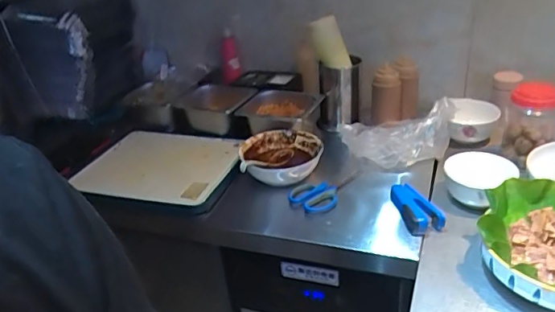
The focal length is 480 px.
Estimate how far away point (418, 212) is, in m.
0.838
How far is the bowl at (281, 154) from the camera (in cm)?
101.4
